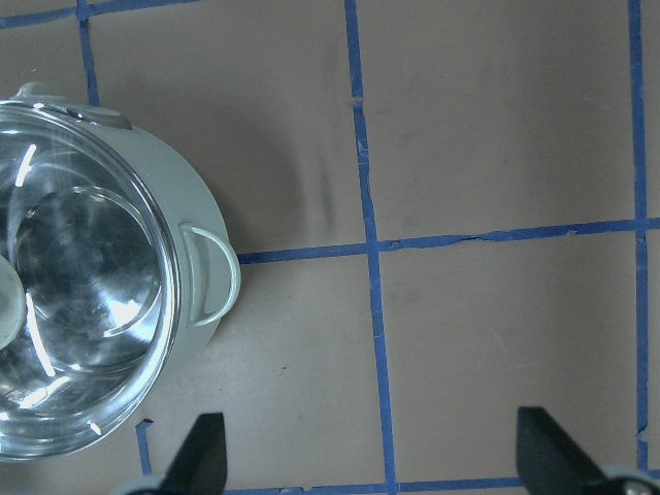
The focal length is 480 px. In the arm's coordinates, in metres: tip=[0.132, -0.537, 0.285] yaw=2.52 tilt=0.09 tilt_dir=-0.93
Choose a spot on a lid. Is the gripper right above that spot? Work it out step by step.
Lid: pixel (88, 289)
Where the gripper would land: (372, 289)
Offset right in the image: about -0.243 m
Offset up in the image: about 0.010 m
Image right, in the arm's axes = (cos(yaw), sin(yaw)) = (cos(2.52), sin(2.52)) = (-0.813, 0.582)
Image up, in the arm's axes = (-sin(yaw), cos(yaw)) = (-0.582, -0.813)
Move = offset right * image right + offset up * image up = -0.243 * (-0.813, 0.582) + 0.010 * (-0.582, -0.813) = (0.192, -0.150) m
Target = tip + move = (0.132, -0.537) + (0.192, -0.150) = (0.324, -0.687) m
Distance to move = sqrt(0.192^2 + (-0.150)^2) = 0.244 m
Lined up (within 0.02 m)? 0.244 >= 0.02, so no
